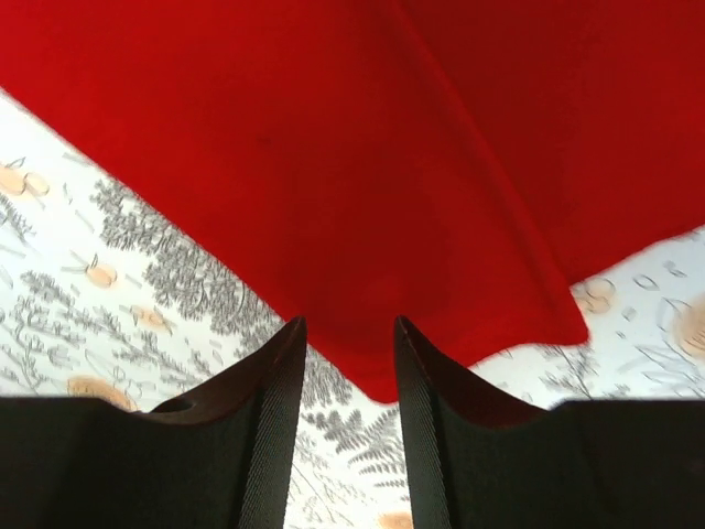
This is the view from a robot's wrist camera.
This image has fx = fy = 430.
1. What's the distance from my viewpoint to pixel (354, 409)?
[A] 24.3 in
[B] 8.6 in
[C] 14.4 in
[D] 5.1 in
[B] 8.6 in
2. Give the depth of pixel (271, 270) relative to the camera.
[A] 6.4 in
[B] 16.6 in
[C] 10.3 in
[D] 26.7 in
[A] 6.4 in
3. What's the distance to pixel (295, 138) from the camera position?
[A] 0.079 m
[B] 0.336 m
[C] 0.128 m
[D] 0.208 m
[C] 0.128 m
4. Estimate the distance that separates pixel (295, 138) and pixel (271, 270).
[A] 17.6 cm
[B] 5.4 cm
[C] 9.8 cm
[B] 5.4 cm
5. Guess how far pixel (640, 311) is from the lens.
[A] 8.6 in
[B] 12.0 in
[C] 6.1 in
[C] 6.1 in
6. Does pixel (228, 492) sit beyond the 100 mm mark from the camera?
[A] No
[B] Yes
[A] No
